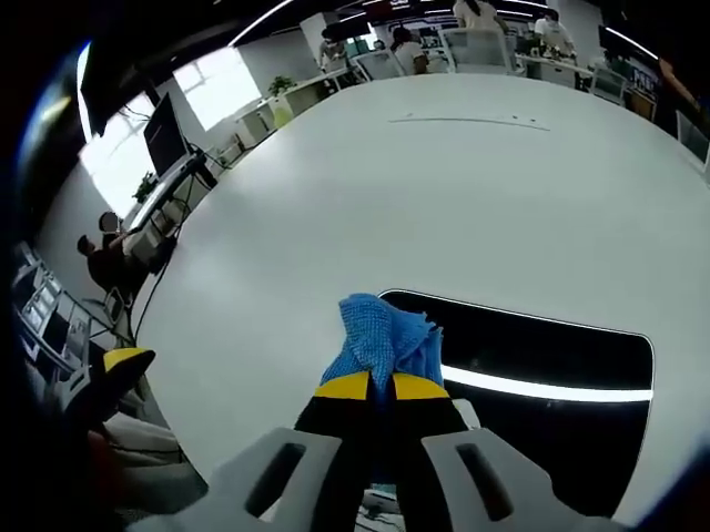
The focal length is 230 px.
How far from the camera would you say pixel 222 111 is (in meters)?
3.048

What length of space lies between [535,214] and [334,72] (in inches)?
156.48

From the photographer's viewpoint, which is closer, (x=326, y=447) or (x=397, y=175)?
(x=326, y=447)

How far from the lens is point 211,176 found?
2.212 ft

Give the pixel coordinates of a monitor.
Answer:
[166,133]

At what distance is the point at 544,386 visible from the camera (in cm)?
9.4

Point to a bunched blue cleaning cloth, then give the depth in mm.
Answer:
(383, 341), 108 mm

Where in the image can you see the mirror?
(555, 371)

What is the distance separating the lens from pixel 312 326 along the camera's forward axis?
17.4 cm

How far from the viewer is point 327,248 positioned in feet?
0.719

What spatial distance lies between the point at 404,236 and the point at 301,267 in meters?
0.100

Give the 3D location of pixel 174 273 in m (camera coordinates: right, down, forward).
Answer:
(-0.354, 0.006, 0.322)

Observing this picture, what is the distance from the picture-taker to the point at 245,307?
20.8 centimetres

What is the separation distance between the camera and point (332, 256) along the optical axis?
0.692ft

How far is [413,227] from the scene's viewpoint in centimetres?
20.2

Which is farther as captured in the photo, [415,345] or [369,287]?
[369,287]

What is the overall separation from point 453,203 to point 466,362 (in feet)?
0.483

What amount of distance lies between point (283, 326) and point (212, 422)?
12.2 cm

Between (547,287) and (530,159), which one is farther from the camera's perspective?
(530,159)

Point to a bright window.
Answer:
[211,89]

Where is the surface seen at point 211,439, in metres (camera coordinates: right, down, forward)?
(-0.140, 0.153, 0.132)

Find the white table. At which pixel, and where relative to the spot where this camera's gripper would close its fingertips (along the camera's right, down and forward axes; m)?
(444, 200), offset (0.064, -0.123, 0.084)
